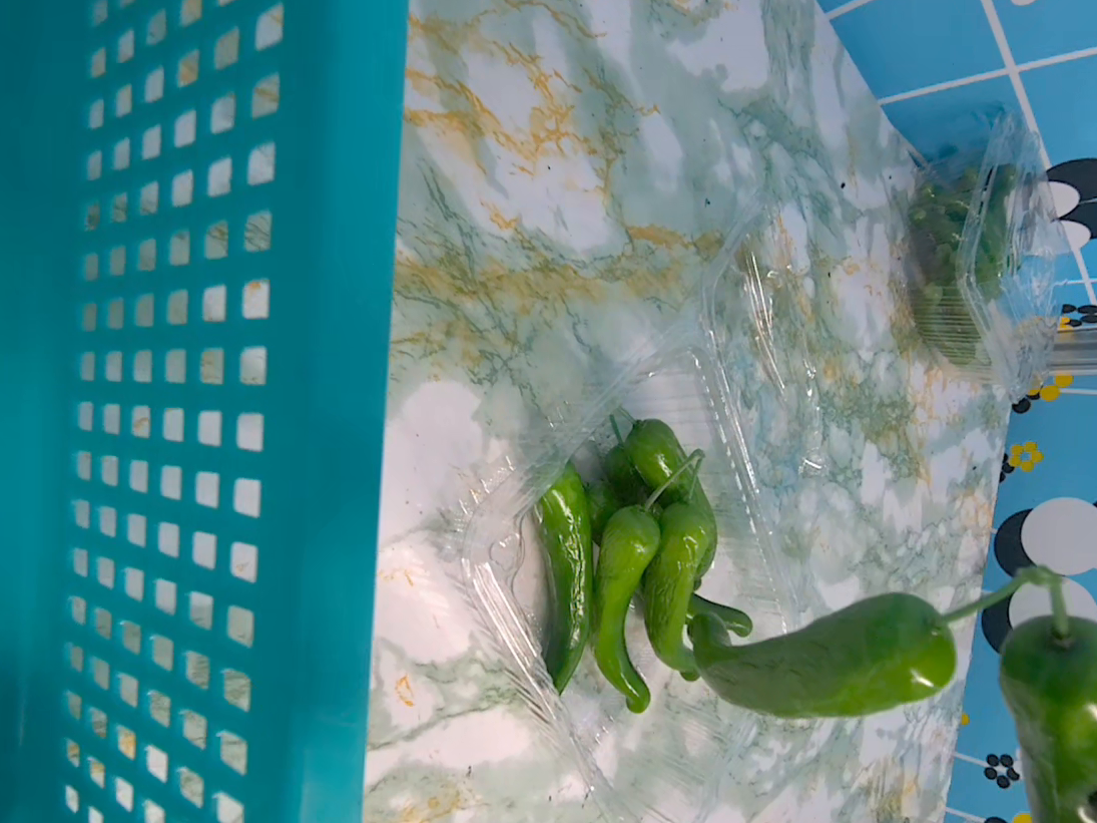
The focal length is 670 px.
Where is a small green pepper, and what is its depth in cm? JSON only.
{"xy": [629, 542], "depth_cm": 26.7}
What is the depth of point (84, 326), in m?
0.161
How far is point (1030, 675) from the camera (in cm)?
13.2
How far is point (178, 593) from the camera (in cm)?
13.6
